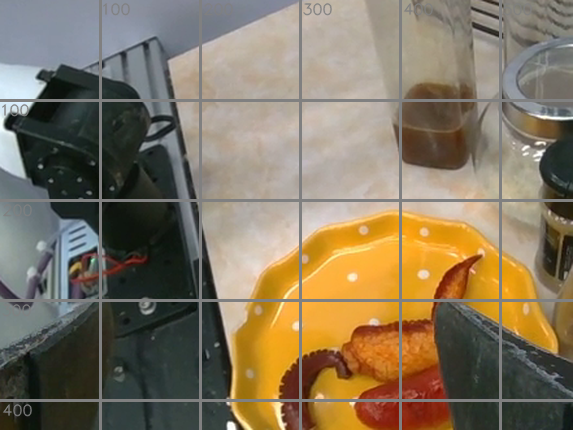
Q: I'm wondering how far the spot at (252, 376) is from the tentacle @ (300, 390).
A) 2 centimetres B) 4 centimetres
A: B
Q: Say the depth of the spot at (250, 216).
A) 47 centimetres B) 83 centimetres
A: A
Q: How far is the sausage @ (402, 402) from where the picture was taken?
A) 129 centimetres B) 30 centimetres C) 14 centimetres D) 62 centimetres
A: B
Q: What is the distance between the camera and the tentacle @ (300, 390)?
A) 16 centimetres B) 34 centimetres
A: B
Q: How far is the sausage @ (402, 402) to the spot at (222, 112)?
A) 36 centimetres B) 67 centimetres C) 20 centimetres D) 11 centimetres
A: A
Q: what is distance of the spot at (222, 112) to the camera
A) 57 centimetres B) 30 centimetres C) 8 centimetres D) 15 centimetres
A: A
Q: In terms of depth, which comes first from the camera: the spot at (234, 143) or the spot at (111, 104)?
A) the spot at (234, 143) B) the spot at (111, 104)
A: B
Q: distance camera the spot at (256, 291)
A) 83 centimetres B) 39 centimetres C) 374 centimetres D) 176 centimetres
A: B
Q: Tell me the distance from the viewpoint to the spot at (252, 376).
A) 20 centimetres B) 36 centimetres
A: B
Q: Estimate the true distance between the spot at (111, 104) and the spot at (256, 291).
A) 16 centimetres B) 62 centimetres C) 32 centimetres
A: A
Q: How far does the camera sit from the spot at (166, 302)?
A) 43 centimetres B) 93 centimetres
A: A
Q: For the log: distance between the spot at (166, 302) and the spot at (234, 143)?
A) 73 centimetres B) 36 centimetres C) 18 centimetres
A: C
